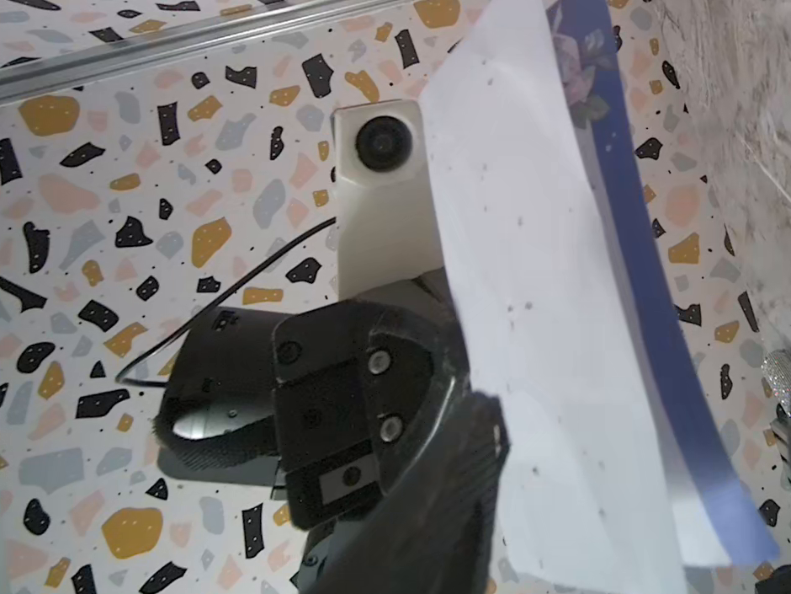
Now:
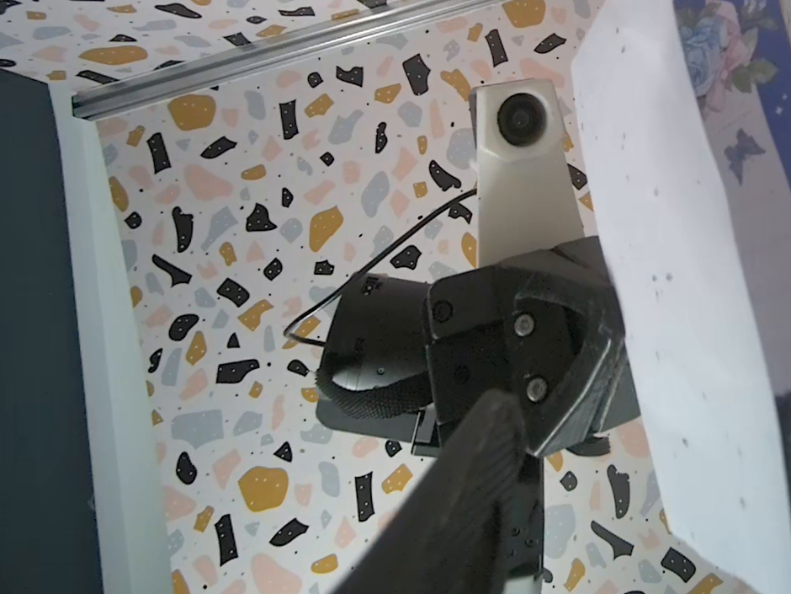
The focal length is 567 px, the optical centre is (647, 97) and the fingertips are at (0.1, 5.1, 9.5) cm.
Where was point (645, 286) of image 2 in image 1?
[498, 318]
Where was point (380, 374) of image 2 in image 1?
[232, 417]
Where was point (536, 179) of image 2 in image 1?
[402, 205]
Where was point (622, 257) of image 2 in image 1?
[471, 291]
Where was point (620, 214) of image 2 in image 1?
[472, 247]
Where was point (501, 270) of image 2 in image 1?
[356, 304]
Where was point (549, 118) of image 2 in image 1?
[414, 142]
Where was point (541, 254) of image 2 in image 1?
[403, 284]
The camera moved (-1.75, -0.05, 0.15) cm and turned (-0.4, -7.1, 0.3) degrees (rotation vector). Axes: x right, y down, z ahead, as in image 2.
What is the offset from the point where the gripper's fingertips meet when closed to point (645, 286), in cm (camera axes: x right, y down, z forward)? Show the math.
Match in image 1: (498, 318)
Lens distortion: small
Corrected for the turn = (498, 318) rotated by (0.4, 7.1, -0.3) degrees = (573, 309)
Parallax in x = 573 − 645 = -72 px
Pixels from centre = 573 − 647 = -74 px
Depth = (focal length × move right − pixels from centre × move ahead) / parallax = (567 × (-1.75) − (-74) × 0.15) / (-72) = (-992.25 − (-11.1)) / (-72) = -981.15 / (-72) = 13.6 cm
Right of the camera ≈ 0.0 cm
Down from the camera ≈ 4.2 cm
Offset = (right, down, depth) − fingertips = (0.0, 4.2, 13.6) − (0.1, 5.1, 9.5) = (-0.1, -0.9, 4.1) cm
Is that point where the fingertips would close? no
